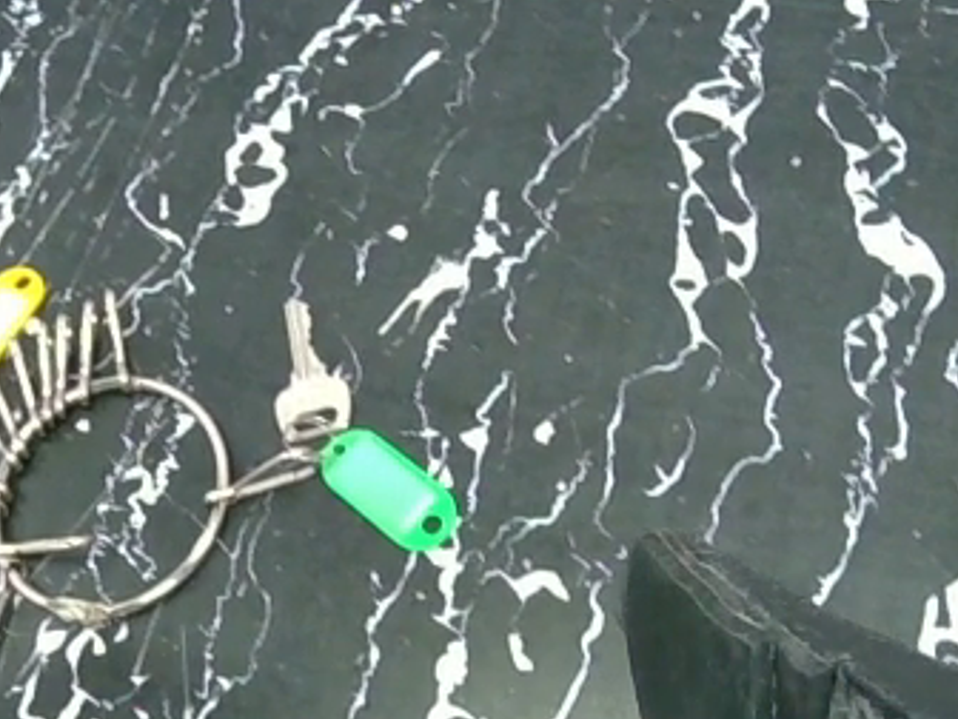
Prompt: If a spotlight sweeping sideways lit the green key at column 369, row 472 first and then the yellow-headed key at column 15, row 298, which way was it moving, left or right?
Response: left

Prompt: After a 90-degree counterclockwise rotation of the image, is the silver key at column 312, row 406 positioned above or below the yellow-headed key at column 15, row 298?
Response: above

